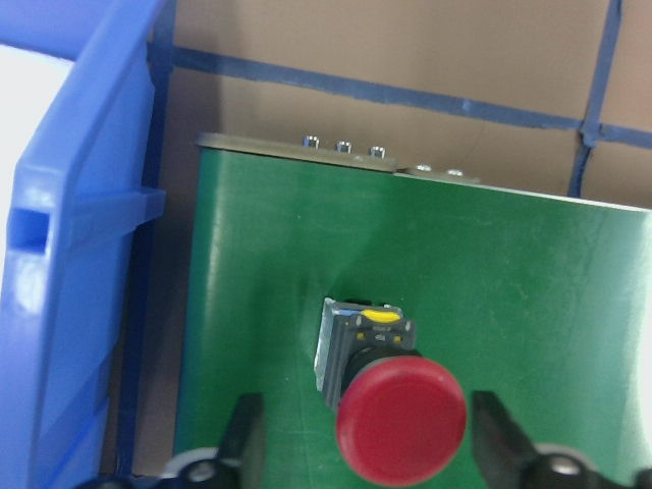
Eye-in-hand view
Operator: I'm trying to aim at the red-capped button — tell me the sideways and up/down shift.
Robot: right 0.009 metres and up 0.010 metres
